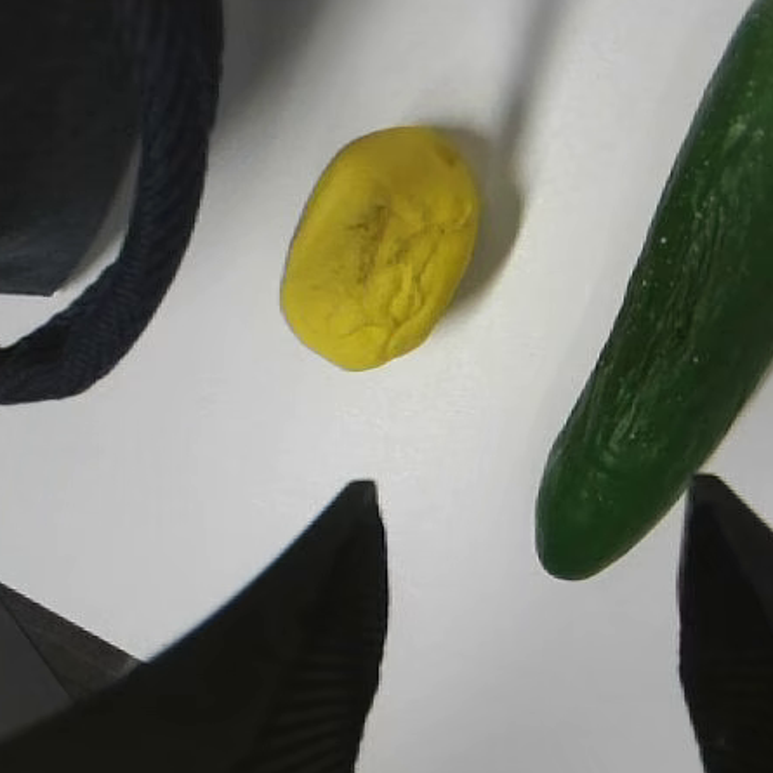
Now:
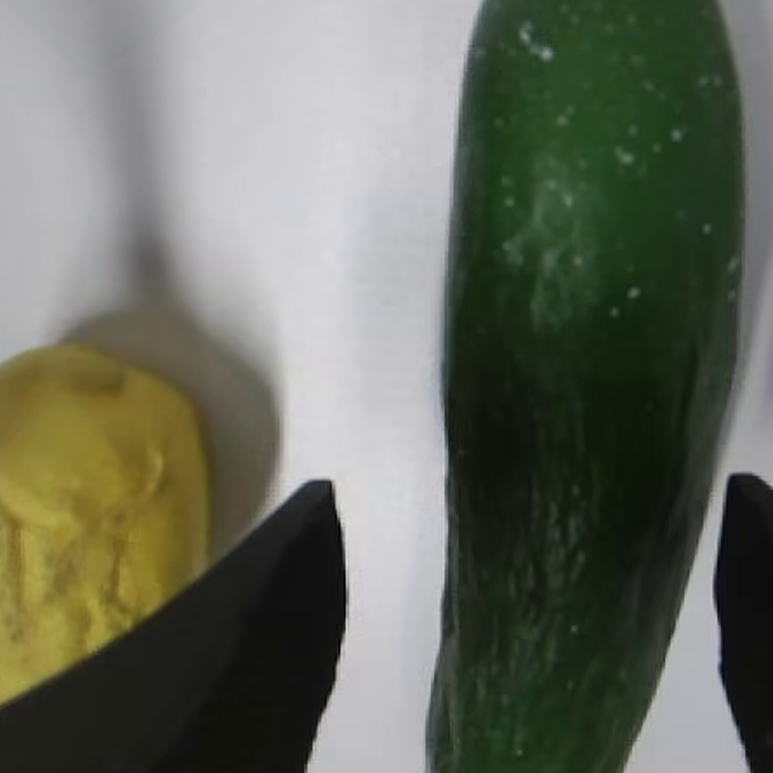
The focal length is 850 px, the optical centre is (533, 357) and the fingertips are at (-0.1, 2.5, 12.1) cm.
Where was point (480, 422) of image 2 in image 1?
[685, 217]
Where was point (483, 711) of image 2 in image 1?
[618, 405]
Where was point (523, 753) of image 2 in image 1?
[635, 437]
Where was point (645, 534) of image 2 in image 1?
[759, 310]
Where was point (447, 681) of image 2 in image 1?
[593, 394]
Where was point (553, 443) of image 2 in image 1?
[725, 239]
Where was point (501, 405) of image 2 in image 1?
[702, 209]
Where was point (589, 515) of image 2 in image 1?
[731, 287]
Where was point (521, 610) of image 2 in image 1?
[669, 339]
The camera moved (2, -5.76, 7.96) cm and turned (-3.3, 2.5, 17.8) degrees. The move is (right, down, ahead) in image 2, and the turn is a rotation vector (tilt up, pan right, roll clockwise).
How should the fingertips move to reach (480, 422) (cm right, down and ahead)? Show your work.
Match in image 1: (685, 217)
Lens distortion: small
Without the rotation = (685, 217) rotated by (3.3, -2.5, -17.8) degrees = (591, 133)
Parallax in y = 133 - 422 = -289 px
Pixels from centre = 133 - 357 = -224 px
Depth = (focal length * move down - pixels from centre * move ahead) / parallax = (850 * (-5.76) - (-224) * 7.96) / (-289) = (-4896 - (-1783.04)) / (-289) = -3112.96 / (-289) = 10.8 cm
Right of the camera = (x - centre x) * depth / focal length = (480 - 533) * 10.8 / 850 = -0.7 cm
Down from the camera = (y - centre y) * depth / focal length = (422 - 357) * 10.8 / 850 = 0.8 cm
Offset = (right, down, depth) - fingertips = (-0.7, 0.8, 10.8) - (-0.1, 2.5, 12.1) = (-0.6, -1.7, -1.3) cm
Between the fingers? no
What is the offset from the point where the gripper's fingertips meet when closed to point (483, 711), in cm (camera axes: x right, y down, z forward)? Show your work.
Match in image 1: (618, 405)
Lens distortion: small
Without the rotation = (618, 405) rotated by (3.3, -2.5, -17.8) degrees = (584, 334)
Parallax in y = 334 - 711 = -377 px
Pixels from centre = 334 - 357 = -23 px
Depth = (focal length * move down - pixels from centre * move ahead) / parallax = (850 * (-5.76) - (-23) * 7.96) / (-377) = (-4896 - (-183.08)) / (-377) = -4712.92 / (-377) = 12.5 cm
Right of the camera = (x - centre x) * depth / focal length = (483 - 533) * 12.5 / 850 = -0.7 cm
Down from the camera = (y - centre y) * depth / focal length = (711 - 357) * 12.5 / 850 = 5.2 cm
Offset = (right, down, depth) - fingertips = (-0.7, 5.2, 12.5) - (-0.1, 2.5, 12.1) = (-0.6, 2.7, 0.4) cm
Between the fingers? no
